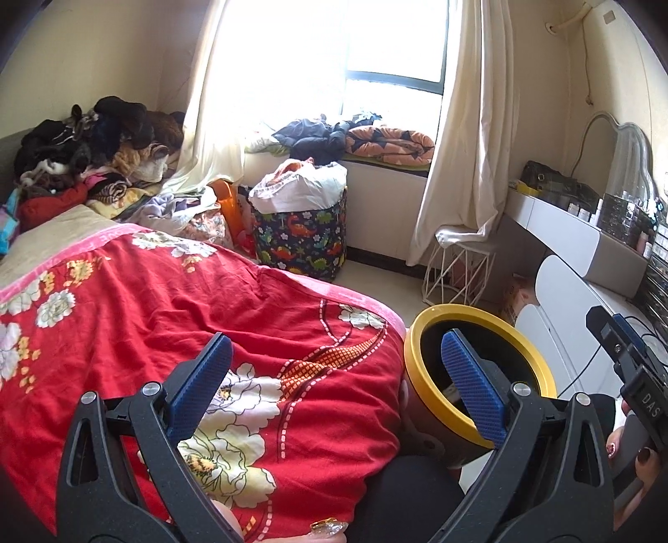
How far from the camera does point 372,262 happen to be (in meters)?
1.65

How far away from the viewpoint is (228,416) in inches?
7.94

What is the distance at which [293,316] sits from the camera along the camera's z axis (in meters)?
0.38

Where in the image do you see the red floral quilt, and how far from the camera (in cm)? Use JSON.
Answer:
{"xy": [188, 317], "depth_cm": 32.4}

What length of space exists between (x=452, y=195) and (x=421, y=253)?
0.36 meters

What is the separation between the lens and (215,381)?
8.9cm

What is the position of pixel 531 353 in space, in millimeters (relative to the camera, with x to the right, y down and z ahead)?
(338, 149, 324)

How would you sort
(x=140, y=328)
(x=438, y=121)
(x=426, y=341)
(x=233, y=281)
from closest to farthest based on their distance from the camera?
(x=140, y=328) < (x=426, y=341) < (x=233, y=281) < (x=438, y=121)

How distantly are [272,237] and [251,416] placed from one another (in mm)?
1130

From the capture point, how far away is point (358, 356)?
322 millimetres

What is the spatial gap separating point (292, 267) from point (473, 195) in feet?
3.34

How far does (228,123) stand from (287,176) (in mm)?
794

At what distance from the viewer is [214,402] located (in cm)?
21.0

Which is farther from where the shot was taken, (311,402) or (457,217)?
(457,217)

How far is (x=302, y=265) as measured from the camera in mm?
1320

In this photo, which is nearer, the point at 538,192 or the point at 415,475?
the point at 415,475

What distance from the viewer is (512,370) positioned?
0.34 m

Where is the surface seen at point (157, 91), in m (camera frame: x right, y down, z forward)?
(-1.714, -1.690, 1.610)
